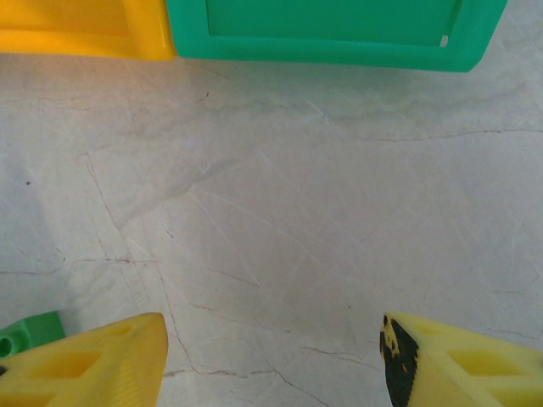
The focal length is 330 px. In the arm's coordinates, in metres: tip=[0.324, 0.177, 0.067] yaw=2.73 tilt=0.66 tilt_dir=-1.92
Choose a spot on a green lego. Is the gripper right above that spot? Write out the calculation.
Green lego: at (30, 331)
Going straight down, the gripper lands at: (278, 309)
Offset right in the picture ≈ -0.104 m
Offset up in the picture ≈ -0.007 m
Picture right, in the arm's axes = (cos(yaw), sin(yaw)) = (cos(2.73), sin(2.73)) = (-0.916, 0.400)
Picture up, in the arm's axes = (-sin(yaw), cos(yaw)) = (-0.400, -0.916)
Move = offset right · picture right + offset up · picture up = -0.104 · (-0.916, 0.400) + (-0.007) · (-0.400, -0.916) = (0.098, -0.035) m
Goal = tip + move = (0.324, 0.177) + (0.098, -0.035) = (0.422, 0.142) m
Length of the move = √(0.098² + (-0.035)²) = 0.104 m
Lined up (within 0.02 m)? 0.104 ≥ 0.02, so no
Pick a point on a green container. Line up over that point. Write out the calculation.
Green container: at (339, 34)
Going straight down, the gripper lands at: (278, 309)
Offset right in the picture ≈ 0.027 m
Offset up in the picture ≈ 0.103 m
Picture right, in the arm's axes = (cos(yaw), sin(yaw)) = (cos(2.73), sin(2.73)) = (-0.916, 0.400)
Picture up, in the arm's axes = (-sin(yaw), cos(yaw)) = (-0.400, -0.916)
Move = offset right · picture right + offset up · picture up = 0.027 · (-0.916, 0.400) + 0.103 · (-0.400, -0.916) = (-0.066, -0.084) m
Goal = tip + move = (0.324, 0.177) + (-0.066, -0.084) = (0.258, 0.093) m
Length of the move = √((-0.066)² + (-0.084)²) = 0.107 m
Lined up before moving (within 0.02 m)? 0.107 ≥ 0.02, so no
